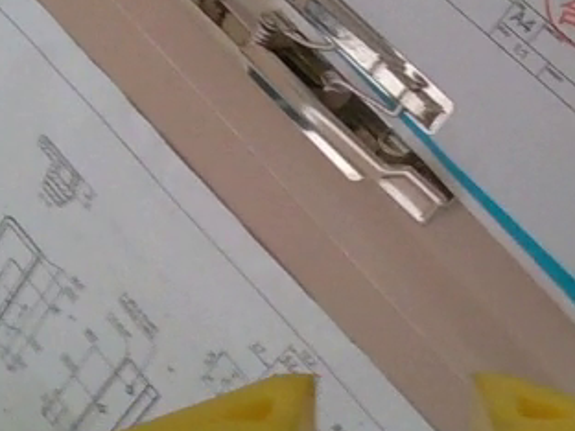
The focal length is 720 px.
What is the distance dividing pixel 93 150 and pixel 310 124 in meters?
0.081

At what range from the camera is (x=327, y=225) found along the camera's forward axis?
199 millimetres

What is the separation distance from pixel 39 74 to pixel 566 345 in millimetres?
184

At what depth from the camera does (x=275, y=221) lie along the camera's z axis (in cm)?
20.8

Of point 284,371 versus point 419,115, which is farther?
point 284,371

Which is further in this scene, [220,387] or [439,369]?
[220,387]

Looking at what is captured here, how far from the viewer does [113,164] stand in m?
0.237

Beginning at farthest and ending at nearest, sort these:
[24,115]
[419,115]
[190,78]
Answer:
[24,115]
[190,78]
[419,115]

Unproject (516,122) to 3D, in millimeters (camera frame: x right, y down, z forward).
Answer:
(55, -22, 166)

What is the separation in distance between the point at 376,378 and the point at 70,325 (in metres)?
0.114

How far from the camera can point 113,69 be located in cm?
22.9

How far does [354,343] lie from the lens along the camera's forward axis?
0.202 m

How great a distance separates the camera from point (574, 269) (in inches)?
6.53

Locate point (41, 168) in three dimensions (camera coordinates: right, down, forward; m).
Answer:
(-0.081, -0.017, 0.254)

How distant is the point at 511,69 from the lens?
0.164m

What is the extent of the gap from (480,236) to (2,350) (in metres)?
0.188

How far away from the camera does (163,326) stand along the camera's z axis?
23.9cm
